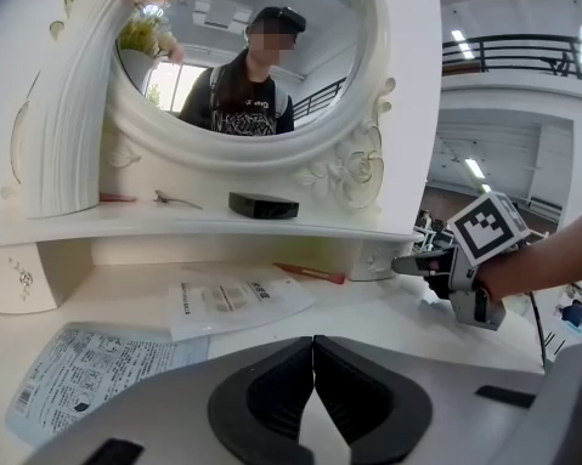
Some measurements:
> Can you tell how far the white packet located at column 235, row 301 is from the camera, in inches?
7.4 in
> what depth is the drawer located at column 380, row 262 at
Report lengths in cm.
27.7 cm
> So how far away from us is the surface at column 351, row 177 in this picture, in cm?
33.3 cm
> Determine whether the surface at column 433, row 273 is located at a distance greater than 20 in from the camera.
no
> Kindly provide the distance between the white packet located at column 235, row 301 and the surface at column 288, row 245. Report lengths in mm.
144 mm
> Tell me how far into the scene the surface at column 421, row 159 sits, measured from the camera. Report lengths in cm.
48.4 cm
